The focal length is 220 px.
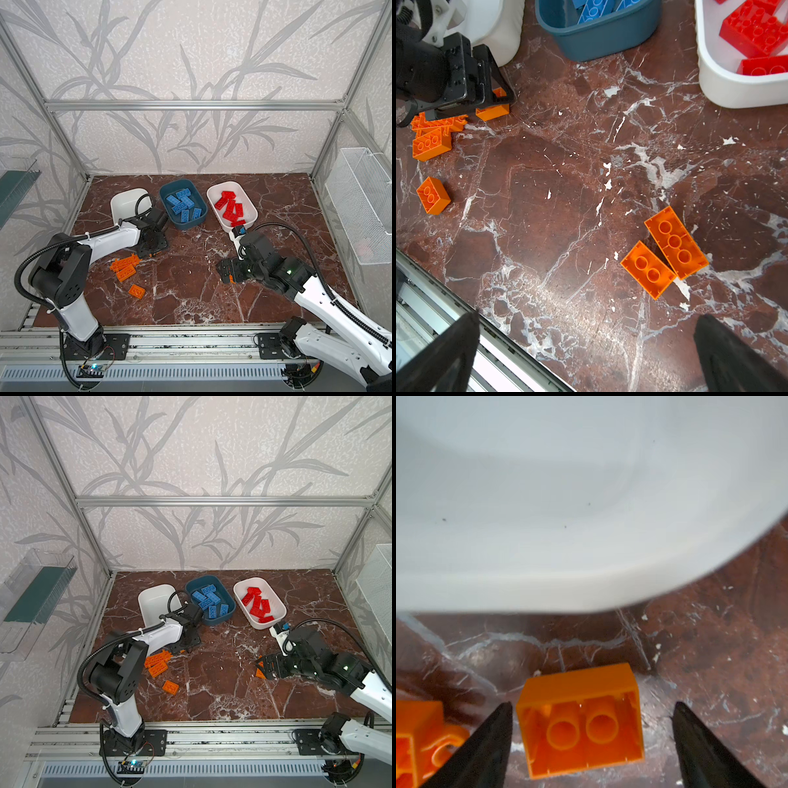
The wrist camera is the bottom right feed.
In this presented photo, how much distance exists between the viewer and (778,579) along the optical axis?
0.105m

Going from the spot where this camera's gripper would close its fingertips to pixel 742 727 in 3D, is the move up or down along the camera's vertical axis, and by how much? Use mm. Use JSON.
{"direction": "down", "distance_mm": 18}

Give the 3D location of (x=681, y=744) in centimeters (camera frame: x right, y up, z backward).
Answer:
(3.3, -5.2, -8.0)

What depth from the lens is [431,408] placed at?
83mm

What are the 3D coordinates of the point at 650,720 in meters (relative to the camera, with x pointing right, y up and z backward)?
(0.030, -0.062, -0.114)

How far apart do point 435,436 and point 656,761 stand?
0.570 ft

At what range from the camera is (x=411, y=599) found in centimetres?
9.8

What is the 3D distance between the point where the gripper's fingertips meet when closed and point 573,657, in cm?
2.6

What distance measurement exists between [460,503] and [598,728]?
102 mm

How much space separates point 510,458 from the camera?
87mm

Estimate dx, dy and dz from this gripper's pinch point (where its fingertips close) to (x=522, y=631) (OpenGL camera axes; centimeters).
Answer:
(-3.2, 3.3, -0.9)

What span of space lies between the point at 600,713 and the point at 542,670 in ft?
0.114

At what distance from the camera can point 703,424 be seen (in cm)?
8.8

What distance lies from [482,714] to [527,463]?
111 millimetres

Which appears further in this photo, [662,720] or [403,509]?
[662,720]

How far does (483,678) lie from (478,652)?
1.3cm

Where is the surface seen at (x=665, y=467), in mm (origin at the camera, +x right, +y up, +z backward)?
(30, 48, -90)

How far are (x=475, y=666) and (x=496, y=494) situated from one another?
0.074 meters

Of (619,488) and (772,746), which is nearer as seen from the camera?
(619,488)

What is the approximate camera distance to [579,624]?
104 mm

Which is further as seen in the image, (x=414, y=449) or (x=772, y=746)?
(x=772, y=746)

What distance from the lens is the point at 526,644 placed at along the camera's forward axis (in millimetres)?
104

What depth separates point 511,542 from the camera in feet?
0.304

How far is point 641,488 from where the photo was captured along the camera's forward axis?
3.60 inches

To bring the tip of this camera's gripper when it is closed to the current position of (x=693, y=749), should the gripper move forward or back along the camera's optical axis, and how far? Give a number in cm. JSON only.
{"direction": "back", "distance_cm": 2.3}
